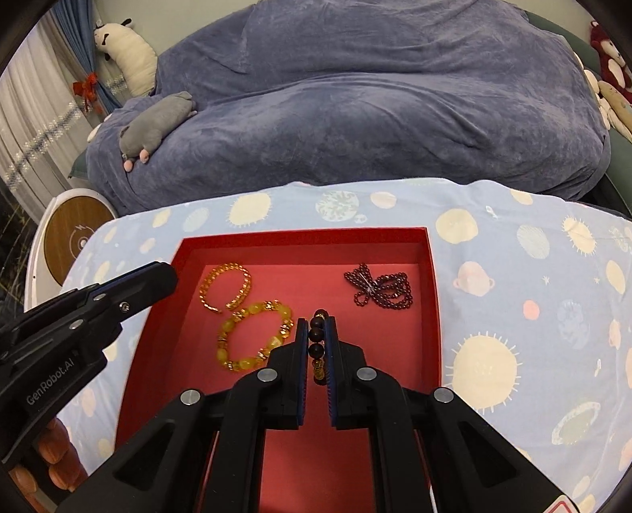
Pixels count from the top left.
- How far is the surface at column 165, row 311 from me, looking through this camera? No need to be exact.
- 0.21 m.
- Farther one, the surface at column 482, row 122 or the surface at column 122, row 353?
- The surface at column 482, row 122.
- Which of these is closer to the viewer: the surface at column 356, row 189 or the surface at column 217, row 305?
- The surface at column 217, row 305.
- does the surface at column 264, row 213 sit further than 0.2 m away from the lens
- Yes.
